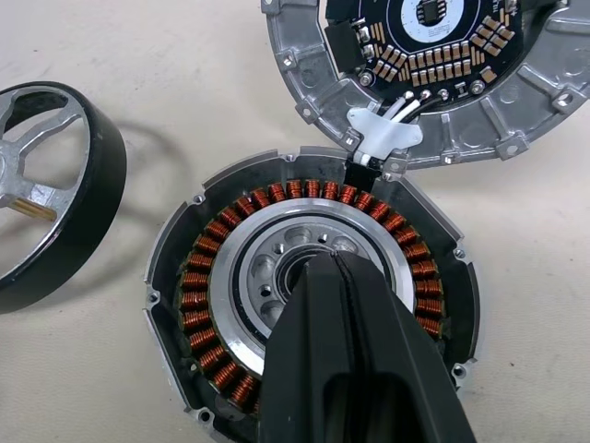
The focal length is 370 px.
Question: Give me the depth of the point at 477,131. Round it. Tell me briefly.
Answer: Along the camera's viewing axis, the point at 477,131 is 11 centimetres out.

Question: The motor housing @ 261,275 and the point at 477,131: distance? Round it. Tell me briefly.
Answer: Between the motor housing @ 261,275 and the point at 477,131, the distance is 8 centimetres.

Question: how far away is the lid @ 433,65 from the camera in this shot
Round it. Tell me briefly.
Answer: The distance from the camera to the lid @ 433,65 is 11 centimetres.

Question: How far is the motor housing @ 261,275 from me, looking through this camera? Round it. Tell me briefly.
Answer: Measured from the camera, the motor housing @ 261,275 is 11 centimetres away.

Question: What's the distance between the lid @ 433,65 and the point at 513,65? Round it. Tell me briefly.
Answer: As the crow flies, the lid @ 433,65 to the point at 513,65 is 2 centimetres.

